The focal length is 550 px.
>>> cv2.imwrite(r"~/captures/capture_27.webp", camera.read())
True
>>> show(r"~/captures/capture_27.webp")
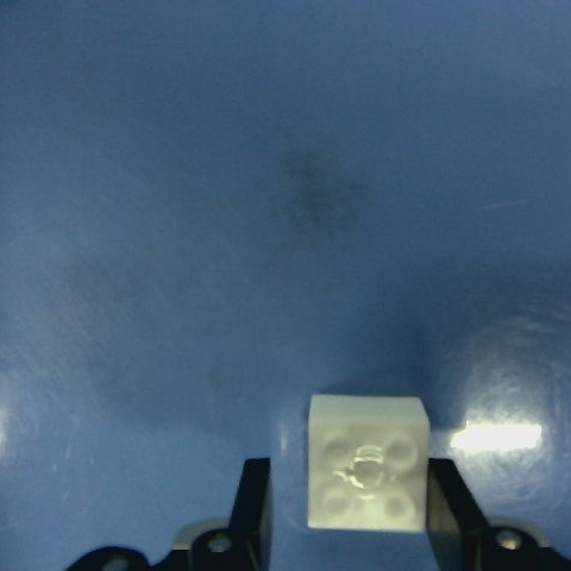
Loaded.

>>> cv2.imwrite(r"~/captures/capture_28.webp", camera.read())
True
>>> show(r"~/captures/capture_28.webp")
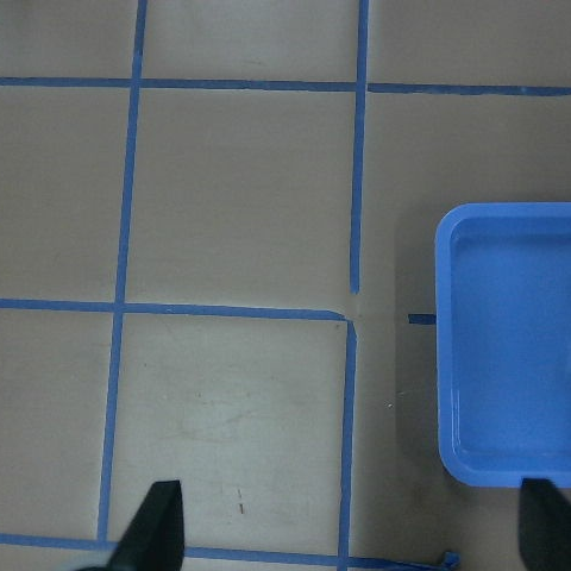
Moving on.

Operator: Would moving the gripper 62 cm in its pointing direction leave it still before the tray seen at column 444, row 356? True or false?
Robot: False.
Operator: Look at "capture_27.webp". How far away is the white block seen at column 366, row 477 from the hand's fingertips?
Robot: The gap between the jaw tips and the white block seen at column 366, row 477 is about 1.7 cm.
